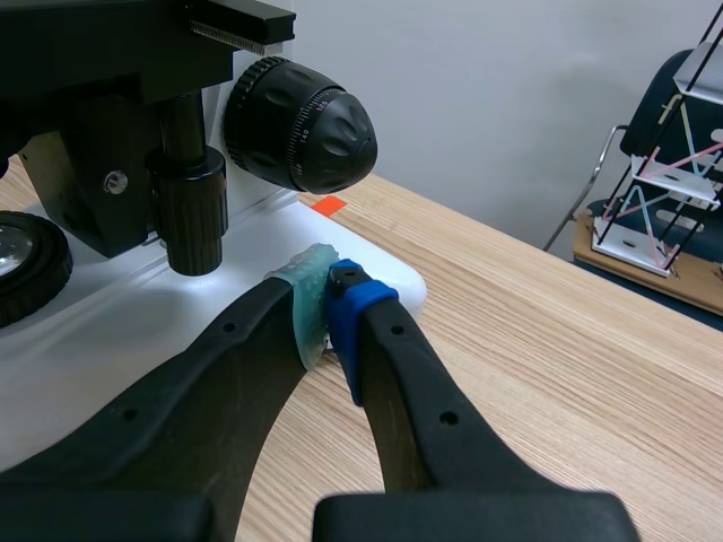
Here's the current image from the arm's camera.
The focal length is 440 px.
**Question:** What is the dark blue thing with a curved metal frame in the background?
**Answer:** A chair

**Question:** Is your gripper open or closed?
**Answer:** My gripper is closed, or very nearly so.

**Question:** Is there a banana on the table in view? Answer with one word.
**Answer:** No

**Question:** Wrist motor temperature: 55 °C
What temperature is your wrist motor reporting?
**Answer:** My wrist motor is reporting 55 °C.

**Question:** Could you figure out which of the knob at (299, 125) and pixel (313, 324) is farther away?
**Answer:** The knob at (299, 125).

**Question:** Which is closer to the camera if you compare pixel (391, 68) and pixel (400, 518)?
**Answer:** Pixel (400, 518).

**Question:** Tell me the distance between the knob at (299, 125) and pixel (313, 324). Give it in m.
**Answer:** About 0.102 m.

